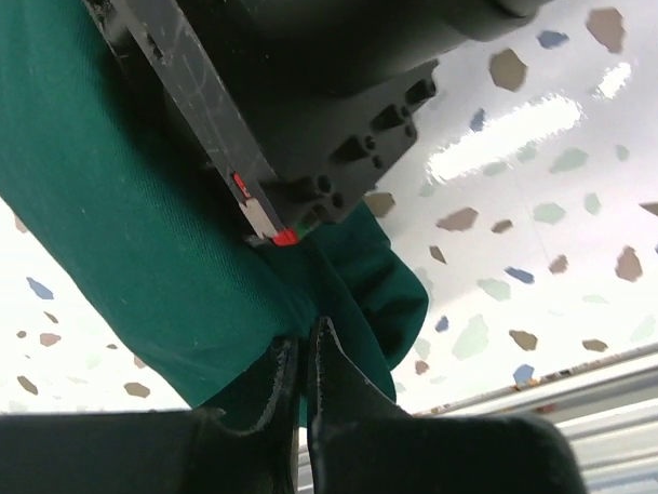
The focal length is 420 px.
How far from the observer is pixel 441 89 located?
0.636 ft

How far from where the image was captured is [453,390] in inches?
10.50

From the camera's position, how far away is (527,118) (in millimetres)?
193

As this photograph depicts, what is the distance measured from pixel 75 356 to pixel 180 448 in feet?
1.103

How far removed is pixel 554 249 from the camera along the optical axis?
21.7 cm

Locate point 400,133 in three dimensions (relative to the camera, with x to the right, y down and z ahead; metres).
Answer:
(0.020, -0.032, 0.117)

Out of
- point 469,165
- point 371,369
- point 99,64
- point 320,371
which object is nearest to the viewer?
point 320,371

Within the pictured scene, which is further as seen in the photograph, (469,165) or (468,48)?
(469,165)

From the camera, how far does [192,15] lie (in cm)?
6.9

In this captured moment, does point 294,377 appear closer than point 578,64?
Yes

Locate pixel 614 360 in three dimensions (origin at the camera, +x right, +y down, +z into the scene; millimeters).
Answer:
(166, 66, 239)

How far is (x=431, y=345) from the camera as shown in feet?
0.835

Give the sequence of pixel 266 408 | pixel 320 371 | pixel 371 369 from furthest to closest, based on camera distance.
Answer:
pixel 371 369
pixel 320 371
pixel 266 408

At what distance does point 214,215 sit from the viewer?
132mm

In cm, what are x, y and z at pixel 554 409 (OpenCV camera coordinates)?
(14.4, 10.3, 26.3)

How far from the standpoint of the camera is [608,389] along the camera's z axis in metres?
0.249

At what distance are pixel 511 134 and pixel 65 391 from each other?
0.363 m

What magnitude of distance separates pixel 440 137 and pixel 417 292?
0.077 m

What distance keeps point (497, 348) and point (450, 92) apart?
0.149m

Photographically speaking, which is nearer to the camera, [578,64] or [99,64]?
[99,64]

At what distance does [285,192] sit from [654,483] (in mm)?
330

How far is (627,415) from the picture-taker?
25.3 centimetres

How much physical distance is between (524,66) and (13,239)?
1.028 ft
